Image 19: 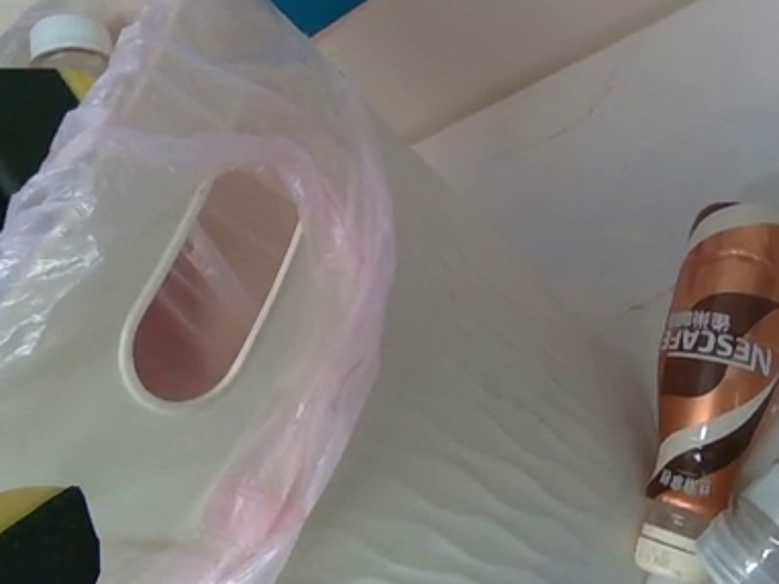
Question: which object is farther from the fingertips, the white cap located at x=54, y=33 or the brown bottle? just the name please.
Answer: the white cap

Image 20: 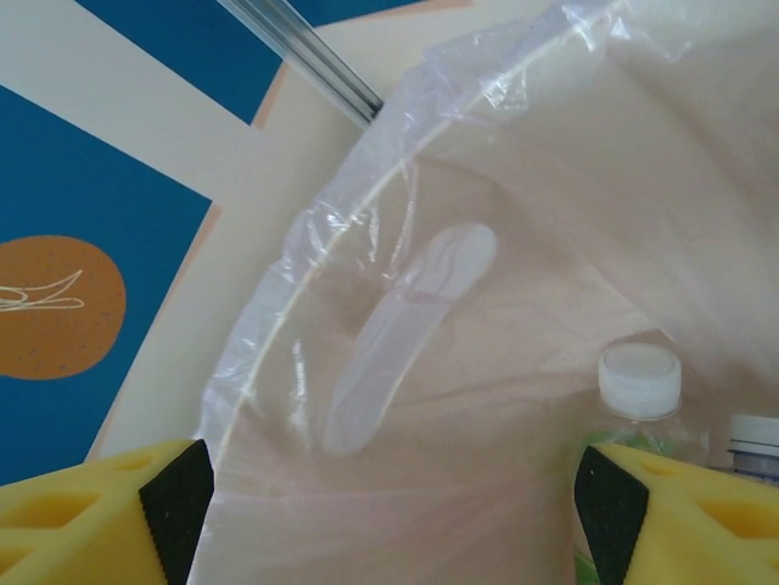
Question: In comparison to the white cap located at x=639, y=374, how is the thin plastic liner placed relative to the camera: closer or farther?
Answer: closer

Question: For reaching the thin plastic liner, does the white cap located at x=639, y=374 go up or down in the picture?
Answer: up

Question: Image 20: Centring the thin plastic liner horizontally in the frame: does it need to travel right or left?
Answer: left

